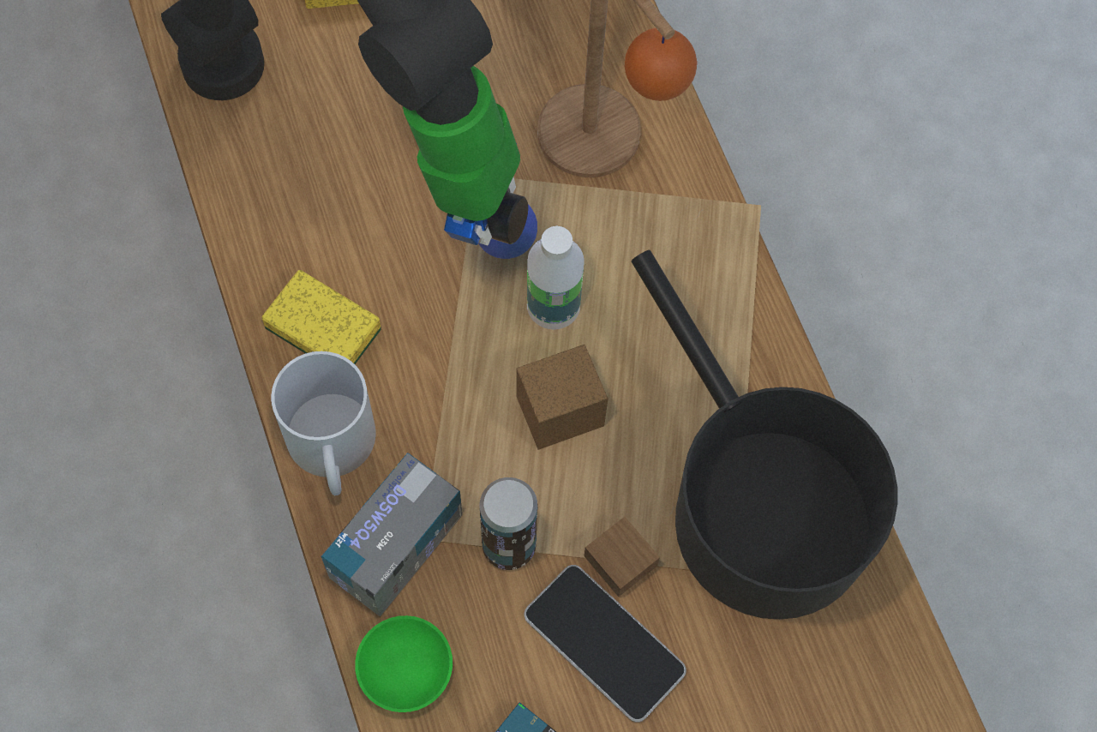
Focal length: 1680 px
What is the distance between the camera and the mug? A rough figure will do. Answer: approximately 1.7 m
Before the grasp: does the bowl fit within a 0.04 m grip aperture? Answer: no
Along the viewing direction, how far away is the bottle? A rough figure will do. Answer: approximately 1.6 m
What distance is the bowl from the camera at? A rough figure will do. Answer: approximately 1.6 m
